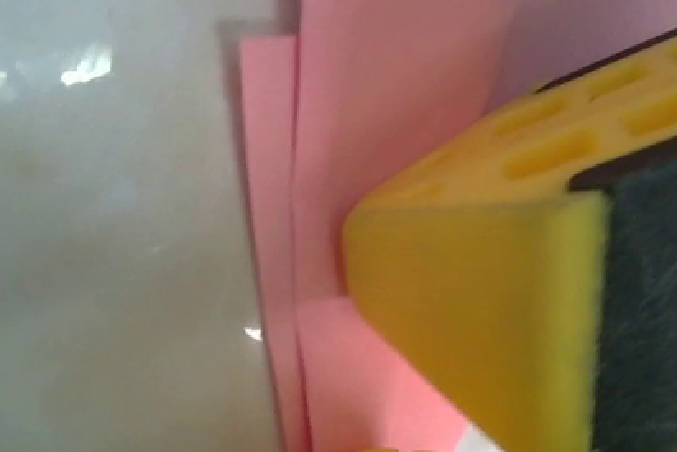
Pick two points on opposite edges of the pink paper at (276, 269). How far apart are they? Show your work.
True span ≈ 5.2 cm
Endpoints: (267, 38), (283, 439)
Apparent span = √((283 − 267)² + (439 − 38)²) = 401 px
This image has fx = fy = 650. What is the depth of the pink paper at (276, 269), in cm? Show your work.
Depth = focal length × true span ÷ apparent span = 650 × 5.2 ÷ 401 = 8.4 cm
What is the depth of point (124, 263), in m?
0.070
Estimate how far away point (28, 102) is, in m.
0.061
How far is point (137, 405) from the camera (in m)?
0.073
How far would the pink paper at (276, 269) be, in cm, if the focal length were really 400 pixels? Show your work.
Depth = focal length × true span ÷ apparent span = 400 × 5.2 ÷ 401 = 5.2 cm
